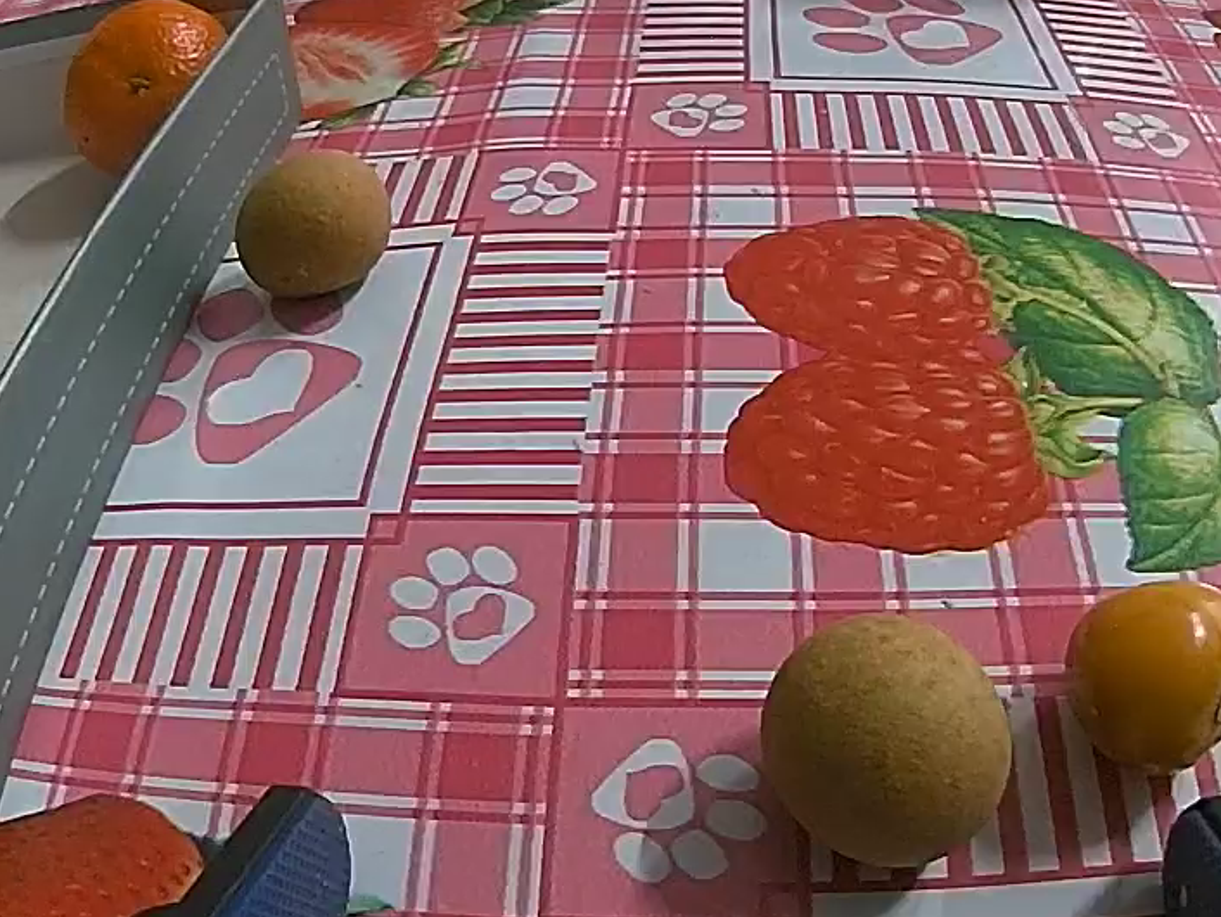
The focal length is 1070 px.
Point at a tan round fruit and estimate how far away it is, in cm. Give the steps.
Position in the image: (882, 731)
Edges: (802, 643), (970, 838)
Span in the image = √((970 - 802)² + (838 - 643)²) = 257 px
Actual span ≈ 2.7 cm
Depth = focal length · actual span / span in the image = 1070 · 2.7 / 257 = 11.2 cm
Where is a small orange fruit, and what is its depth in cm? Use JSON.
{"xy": [1161, 661], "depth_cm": 11.3}
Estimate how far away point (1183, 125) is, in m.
0.22
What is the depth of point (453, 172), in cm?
20.4
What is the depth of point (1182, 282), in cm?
18.5
